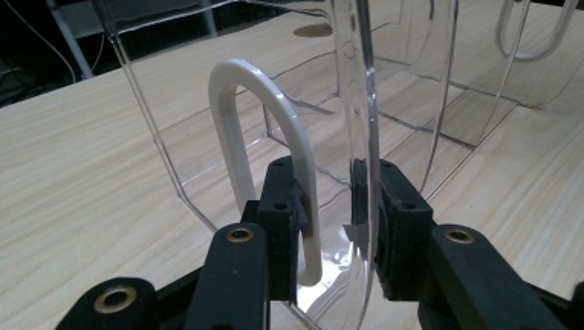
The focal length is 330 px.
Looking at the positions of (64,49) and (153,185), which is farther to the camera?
(64,49)

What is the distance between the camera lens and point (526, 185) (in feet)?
0.62

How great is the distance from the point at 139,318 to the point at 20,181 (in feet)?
0.80

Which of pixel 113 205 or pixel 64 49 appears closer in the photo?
pixel 113 205

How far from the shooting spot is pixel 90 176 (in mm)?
231

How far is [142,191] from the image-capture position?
0.21 m

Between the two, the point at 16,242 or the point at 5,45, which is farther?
the point at 5,45

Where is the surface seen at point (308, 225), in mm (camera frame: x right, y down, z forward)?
(5, 17, 94)

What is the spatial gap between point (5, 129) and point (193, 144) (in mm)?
177

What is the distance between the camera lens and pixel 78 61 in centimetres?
165.2

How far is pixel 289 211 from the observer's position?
77 mm

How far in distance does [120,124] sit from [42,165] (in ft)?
0.20

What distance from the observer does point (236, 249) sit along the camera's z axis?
65 millimetres

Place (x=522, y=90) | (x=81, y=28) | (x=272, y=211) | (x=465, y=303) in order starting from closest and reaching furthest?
(x=465, y=303), (x=272, y=211), (x=522, y=90), (x=81, y=28)

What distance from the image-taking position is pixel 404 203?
76mm

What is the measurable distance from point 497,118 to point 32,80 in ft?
7.20

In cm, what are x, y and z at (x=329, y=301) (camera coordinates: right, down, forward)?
(1.7, 6.2, 14.8)

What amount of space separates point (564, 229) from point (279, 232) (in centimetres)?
17.1

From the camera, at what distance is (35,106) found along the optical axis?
0.32 m

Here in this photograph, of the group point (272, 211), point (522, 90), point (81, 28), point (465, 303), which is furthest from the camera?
point (81, 28)

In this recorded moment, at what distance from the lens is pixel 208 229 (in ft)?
0.61

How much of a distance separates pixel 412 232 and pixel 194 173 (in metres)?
0.18

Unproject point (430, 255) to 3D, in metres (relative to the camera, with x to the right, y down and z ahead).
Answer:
(0.029, 0.019, 0.068)
